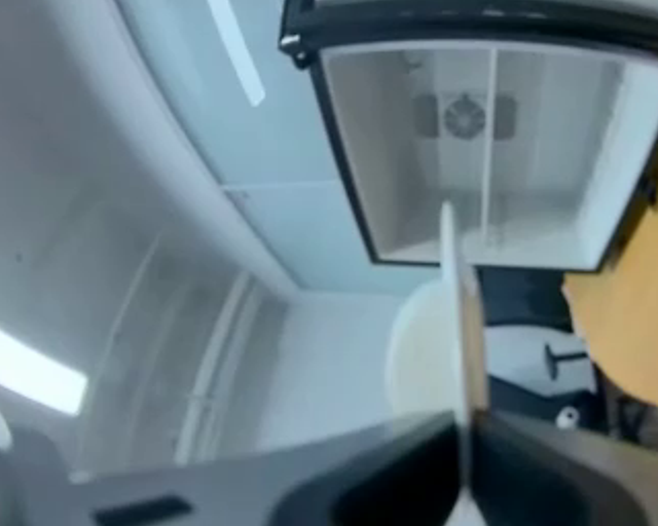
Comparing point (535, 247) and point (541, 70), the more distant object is point (535, 247).
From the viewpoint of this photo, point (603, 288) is 16.9 inches away.
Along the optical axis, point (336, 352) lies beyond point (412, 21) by 79.2 inches.
